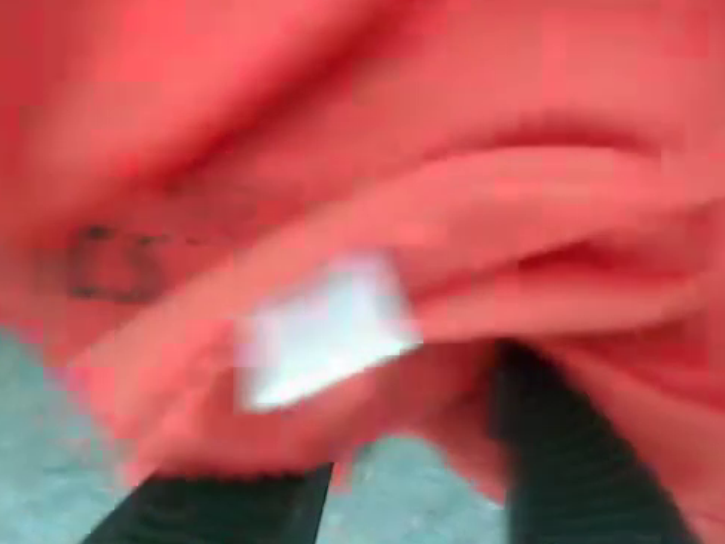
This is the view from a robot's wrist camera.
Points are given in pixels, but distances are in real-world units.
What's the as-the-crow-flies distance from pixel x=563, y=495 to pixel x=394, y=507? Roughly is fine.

70 mm

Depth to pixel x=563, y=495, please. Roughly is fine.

90 mm

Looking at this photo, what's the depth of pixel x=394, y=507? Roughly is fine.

153 mm

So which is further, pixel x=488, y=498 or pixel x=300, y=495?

pixel x=488, y=498

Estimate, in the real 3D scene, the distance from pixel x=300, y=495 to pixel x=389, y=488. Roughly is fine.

58 mm

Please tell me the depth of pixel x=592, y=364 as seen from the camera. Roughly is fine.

122 mm

